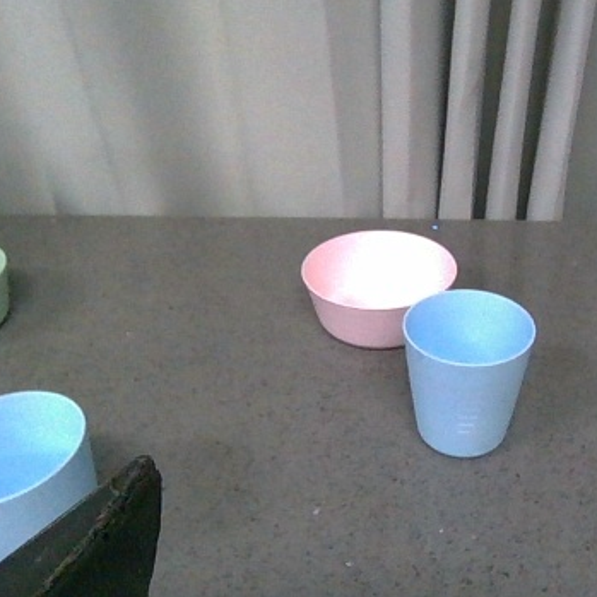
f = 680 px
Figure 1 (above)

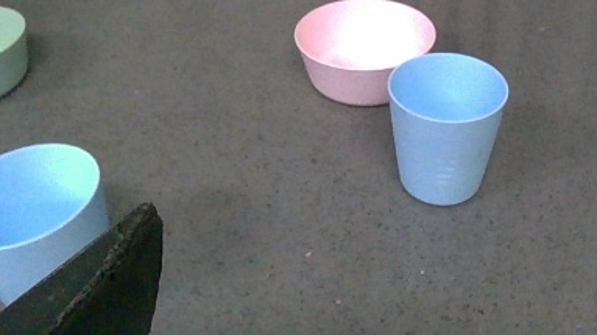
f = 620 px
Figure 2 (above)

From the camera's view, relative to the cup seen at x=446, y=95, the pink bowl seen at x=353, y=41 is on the left.
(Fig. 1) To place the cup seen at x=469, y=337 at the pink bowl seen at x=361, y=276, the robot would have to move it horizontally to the left in the image.
